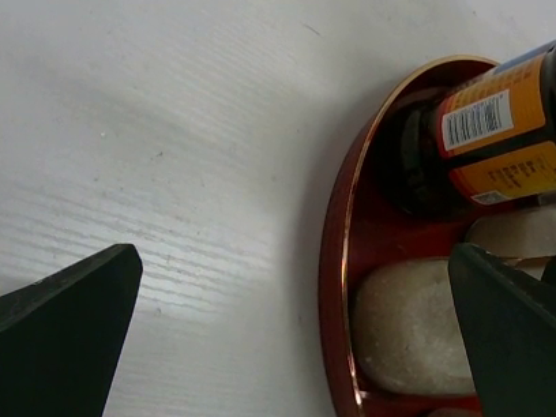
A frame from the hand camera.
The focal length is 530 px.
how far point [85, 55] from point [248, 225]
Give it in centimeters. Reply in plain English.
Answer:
The 3D distance between point [85, 55] and point [248, 225] comes to 9.3 cm.
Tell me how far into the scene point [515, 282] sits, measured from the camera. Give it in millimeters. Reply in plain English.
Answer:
The camera sees point [515, 282] at a depth of 106 mm.
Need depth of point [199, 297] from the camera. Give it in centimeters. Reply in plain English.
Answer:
Point [199, 297] is at a depth of 21.1 cm.
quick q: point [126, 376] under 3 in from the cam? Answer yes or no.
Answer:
No
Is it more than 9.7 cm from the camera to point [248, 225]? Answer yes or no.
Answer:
Yes
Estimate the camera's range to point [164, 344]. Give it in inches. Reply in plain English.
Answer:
The range from the camera to point [164, 344] is 7.8 in.
